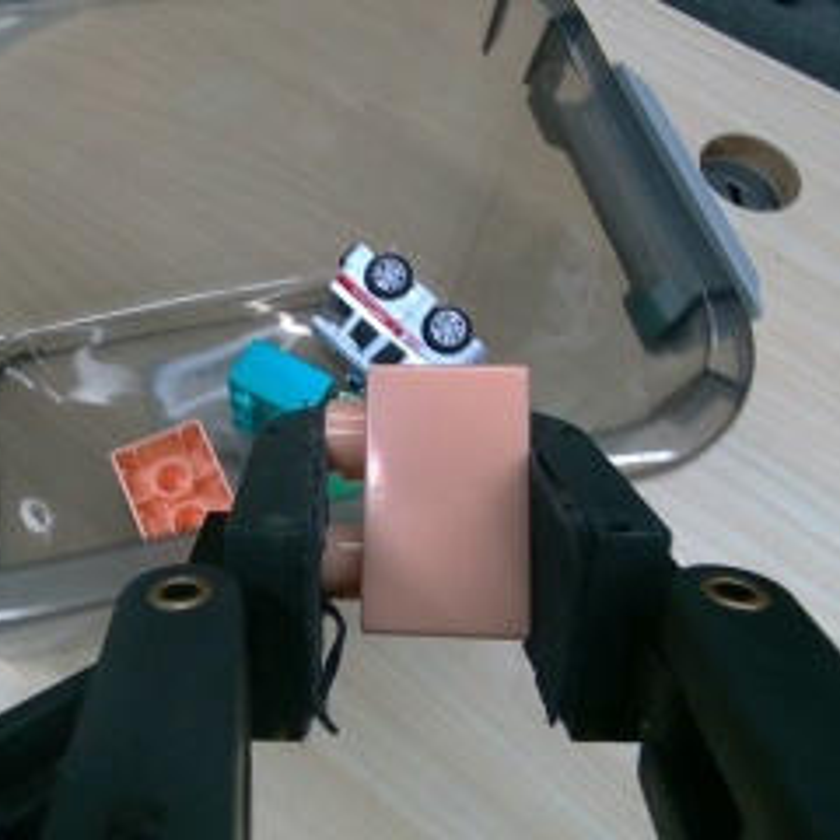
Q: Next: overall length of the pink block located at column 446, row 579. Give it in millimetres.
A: Approximately 34 millimetres
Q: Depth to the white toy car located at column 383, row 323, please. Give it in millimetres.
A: Approximately 265 millimetres
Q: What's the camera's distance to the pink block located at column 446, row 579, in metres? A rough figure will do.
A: Approximately 0.09 metres
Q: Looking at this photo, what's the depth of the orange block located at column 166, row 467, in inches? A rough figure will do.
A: Approximately 10 inches
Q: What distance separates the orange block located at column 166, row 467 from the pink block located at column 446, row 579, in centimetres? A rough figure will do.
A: Approximately 18 centimetres
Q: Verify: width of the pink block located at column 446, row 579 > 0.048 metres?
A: No
